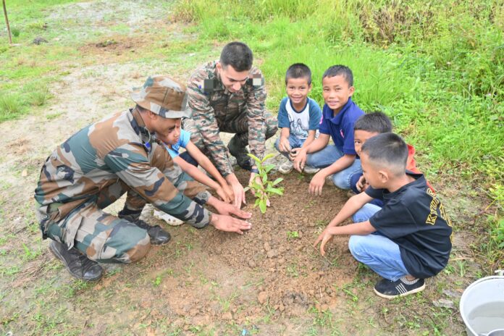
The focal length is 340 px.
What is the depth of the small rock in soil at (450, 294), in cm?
222.1
